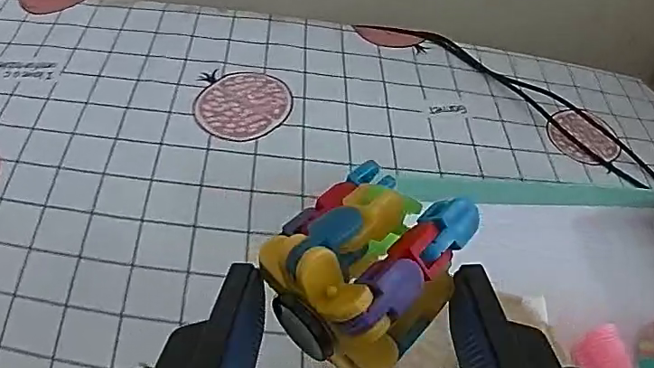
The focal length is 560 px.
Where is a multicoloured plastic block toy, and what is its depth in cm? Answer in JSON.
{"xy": [356, 281], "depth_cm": 10.2}
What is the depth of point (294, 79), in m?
0.396
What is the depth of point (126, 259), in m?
0.264
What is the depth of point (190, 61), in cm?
38.9
